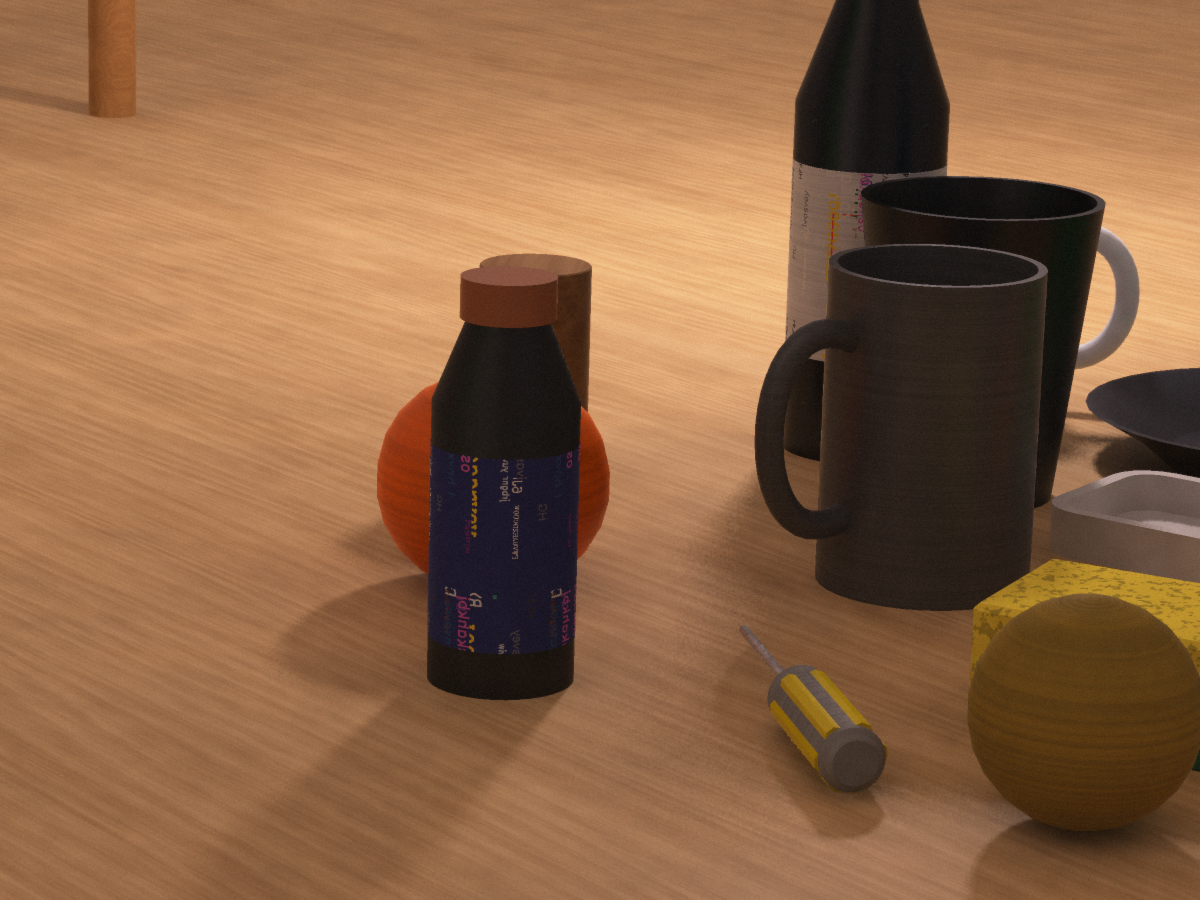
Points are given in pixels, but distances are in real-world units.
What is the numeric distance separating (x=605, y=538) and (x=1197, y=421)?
29.7 centimetres

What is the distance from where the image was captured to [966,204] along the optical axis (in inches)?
55.86

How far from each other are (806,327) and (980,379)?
6.1 cm

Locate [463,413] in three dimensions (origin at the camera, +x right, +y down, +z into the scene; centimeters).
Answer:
(-4.2, -1.1, 112.6)

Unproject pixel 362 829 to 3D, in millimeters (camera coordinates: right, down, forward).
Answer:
(-66, 106, 1030)

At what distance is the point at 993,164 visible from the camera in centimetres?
211.5

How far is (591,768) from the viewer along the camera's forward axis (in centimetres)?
108.5

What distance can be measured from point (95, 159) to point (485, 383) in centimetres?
96.7

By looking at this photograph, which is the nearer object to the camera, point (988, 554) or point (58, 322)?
point (988, 554)

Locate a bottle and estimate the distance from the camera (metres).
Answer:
(504,495), 1.128 metres

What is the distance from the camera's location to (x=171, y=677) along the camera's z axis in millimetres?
1158

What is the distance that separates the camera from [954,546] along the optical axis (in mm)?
1246

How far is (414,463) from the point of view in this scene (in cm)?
122.9

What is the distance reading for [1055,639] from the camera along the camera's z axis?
3.345ft

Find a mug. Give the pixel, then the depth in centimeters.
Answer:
(917,424), 123.6 centimeters

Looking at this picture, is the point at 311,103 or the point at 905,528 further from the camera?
the point at 311,103

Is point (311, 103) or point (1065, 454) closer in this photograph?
point (1065, 454)

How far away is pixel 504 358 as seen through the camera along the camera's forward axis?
112.5cm

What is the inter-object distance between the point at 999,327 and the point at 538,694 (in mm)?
209
